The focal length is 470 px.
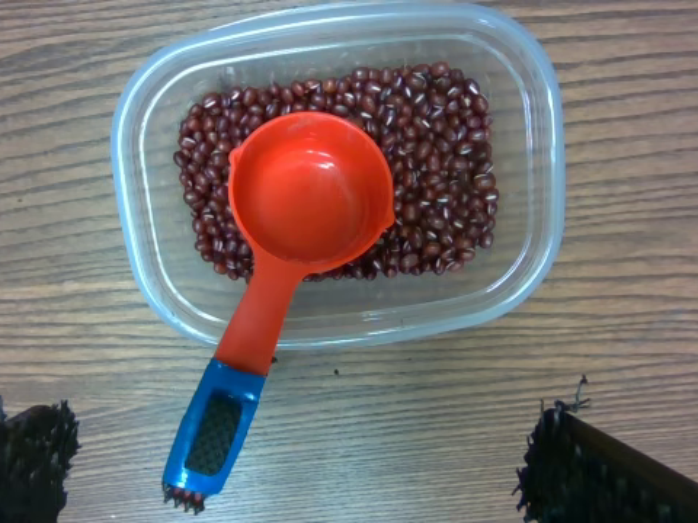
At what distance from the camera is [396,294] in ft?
0.780

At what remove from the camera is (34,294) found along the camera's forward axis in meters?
0.236

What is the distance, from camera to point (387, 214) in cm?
18.5

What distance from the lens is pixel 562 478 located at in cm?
8.9

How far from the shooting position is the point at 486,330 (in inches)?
10.21

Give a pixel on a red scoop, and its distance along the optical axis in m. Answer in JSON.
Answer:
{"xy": [310, 189], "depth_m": 0.189}

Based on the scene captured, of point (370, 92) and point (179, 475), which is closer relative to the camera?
point (179, 475)

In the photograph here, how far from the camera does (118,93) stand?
221 millimetres

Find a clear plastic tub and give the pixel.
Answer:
(135, 218)

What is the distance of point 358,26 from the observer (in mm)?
159

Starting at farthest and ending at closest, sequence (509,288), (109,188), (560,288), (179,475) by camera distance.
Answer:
1. (560,288)
2. (109,188)
3. (509,288)
4. (179,475)

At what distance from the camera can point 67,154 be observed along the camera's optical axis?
22.4 cm

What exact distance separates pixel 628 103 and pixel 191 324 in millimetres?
231

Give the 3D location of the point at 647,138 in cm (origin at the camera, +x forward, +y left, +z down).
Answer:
(24.7, -14.7, -6.1)

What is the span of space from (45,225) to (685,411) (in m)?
0.360

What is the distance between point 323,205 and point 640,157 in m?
0.169

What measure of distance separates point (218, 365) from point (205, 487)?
1.67 inches

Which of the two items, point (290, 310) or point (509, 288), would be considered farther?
point (290, 310)

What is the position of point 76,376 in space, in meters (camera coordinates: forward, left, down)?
(0.246, 0.150, 0.064)
